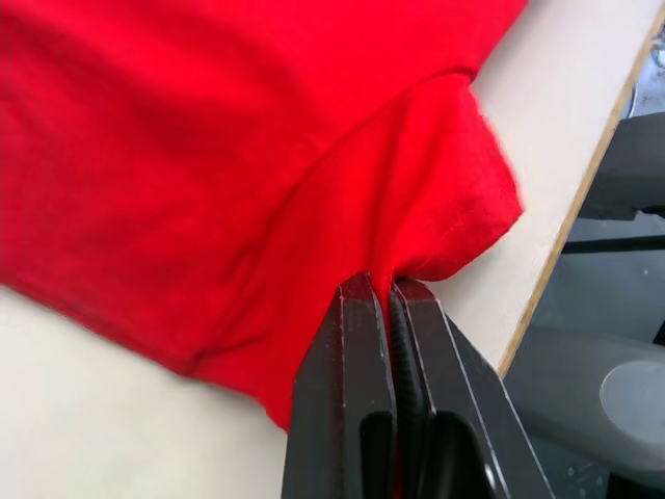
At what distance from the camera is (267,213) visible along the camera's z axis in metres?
0.14

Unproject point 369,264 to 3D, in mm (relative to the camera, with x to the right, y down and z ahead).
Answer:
(9, 4, 97)

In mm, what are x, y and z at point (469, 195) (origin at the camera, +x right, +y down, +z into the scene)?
(33, -13, 99)

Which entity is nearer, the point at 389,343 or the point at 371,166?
the point at 389,343

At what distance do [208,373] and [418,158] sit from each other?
0.304 ft

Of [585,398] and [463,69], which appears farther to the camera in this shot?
[585,398]

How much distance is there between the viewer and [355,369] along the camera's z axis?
0.06 m

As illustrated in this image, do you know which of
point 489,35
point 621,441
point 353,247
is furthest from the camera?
point 621,441

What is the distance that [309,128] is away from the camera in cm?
14.1

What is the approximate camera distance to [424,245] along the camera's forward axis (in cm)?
9.2

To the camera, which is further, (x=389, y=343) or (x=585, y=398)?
(x=585, y=398)

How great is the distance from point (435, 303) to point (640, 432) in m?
0.26

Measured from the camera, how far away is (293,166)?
0.460ft

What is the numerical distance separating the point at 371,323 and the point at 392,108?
8.2cm

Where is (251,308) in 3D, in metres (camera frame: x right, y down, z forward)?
(-0.026, 0.019, 0.134)

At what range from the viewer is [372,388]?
60mm

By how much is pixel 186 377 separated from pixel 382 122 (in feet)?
0.34

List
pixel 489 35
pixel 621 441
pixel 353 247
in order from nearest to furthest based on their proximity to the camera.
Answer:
pixel 353 247, pixel 489 35, pixel 621 441

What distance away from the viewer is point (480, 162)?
104 mm

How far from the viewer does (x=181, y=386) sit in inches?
5.25

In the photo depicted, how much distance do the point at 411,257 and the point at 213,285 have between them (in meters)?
0.07

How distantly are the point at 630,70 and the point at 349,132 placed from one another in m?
0.14

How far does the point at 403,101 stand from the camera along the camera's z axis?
0.413 feet
